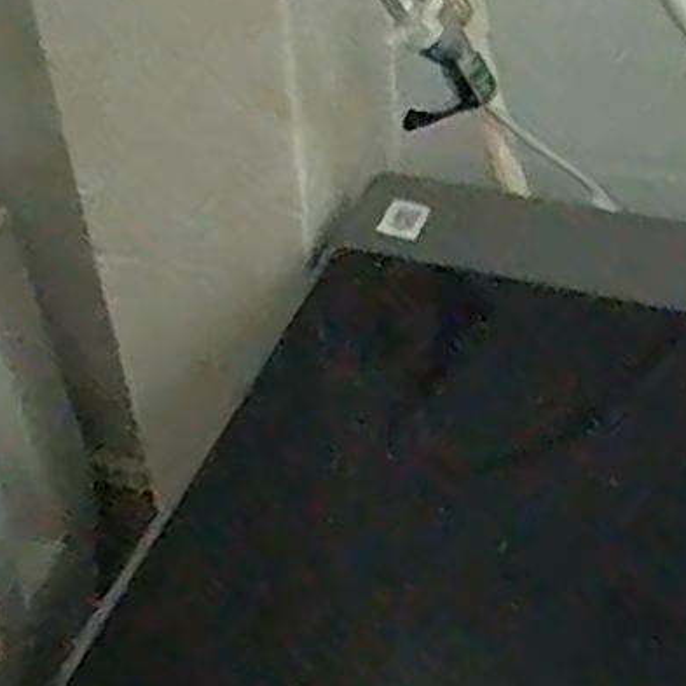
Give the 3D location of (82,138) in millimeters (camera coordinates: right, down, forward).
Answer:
(-190, -150, 837)

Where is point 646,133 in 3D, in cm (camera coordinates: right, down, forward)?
(27.1, -18.7, 98.1)

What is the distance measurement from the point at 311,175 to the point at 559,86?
0.893ft

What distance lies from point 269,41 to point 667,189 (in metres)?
0.441

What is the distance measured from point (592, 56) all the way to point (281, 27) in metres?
0.341

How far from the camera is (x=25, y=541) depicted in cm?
117.2

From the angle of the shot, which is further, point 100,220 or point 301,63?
point 100,220

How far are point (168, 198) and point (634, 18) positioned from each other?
0.419 meters

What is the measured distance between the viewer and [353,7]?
779mm

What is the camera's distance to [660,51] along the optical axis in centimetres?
94.5

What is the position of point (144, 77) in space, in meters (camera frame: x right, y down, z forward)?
(-0.139, -0.186, 0.795)

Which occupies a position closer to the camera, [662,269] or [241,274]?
[662,269]

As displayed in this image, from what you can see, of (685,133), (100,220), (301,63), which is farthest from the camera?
(685,133)

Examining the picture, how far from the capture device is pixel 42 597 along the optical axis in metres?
1.149

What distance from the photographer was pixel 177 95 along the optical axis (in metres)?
0.792

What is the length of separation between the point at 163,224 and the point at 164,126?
9.1 centimetres

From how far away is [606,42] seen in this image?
3.092 ft

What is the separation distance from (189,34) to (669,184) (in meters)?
0.470

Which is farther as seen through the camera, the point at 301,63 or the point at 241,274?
the point at 241,274

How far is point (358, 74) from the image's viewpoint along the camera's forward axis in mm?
818

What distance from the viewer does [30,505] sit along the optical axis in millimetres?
1176

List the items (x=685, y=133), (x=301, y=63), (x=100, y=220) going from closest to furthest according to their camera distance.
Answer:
(x=301, y=63), (x=100, y=220), (x=685, y=133)

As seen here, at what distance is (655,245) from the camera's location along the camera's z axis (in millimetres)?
804
